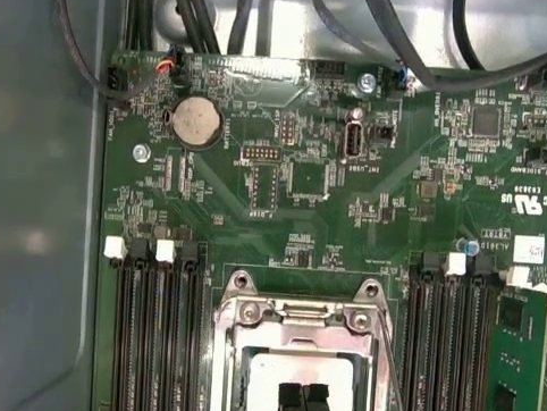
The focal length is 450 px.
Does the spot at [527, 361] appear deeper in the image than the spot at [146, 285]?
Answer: No.
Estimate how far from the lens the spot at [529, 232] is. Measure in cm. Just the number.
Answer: 19.0
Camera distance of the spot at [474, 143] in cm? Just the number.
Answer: 19.2
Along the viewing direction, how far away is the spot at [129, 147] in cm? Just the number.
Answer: 19.6
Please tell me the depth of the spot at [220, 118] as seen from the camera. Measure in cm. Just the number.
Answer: 19.0
